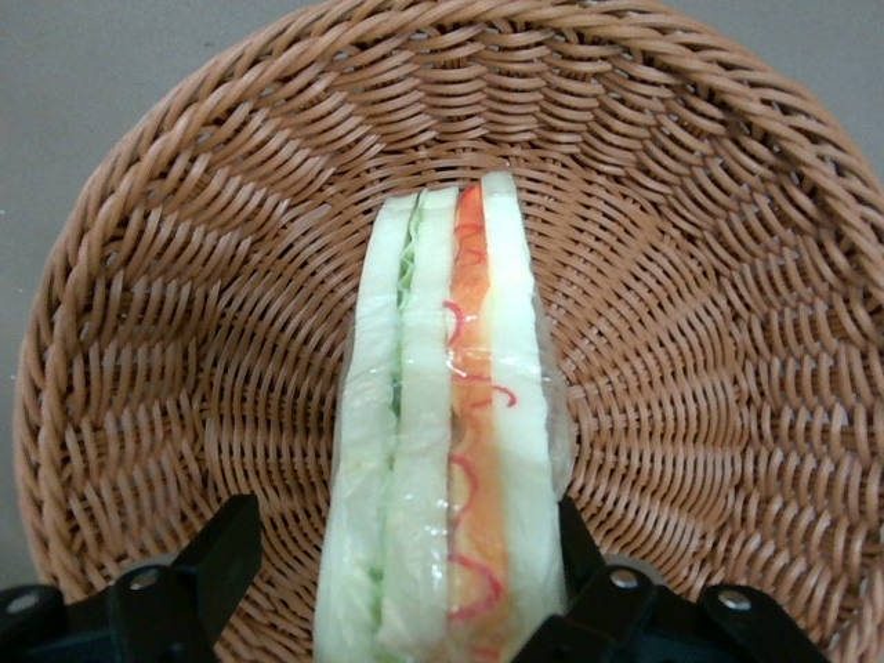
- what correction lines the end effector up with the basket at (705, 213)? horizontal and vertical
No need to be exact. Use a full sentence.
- Lining the jaws up with the basket at (705, 213) requires a translation of 11 centimeters to the right and 9 centimeters up.
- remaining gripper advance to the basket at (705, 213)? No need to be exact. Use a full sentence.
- The basket at (705, 213) lies ahead of the gripper tips, along the gripper axis, by 4 centimeters.
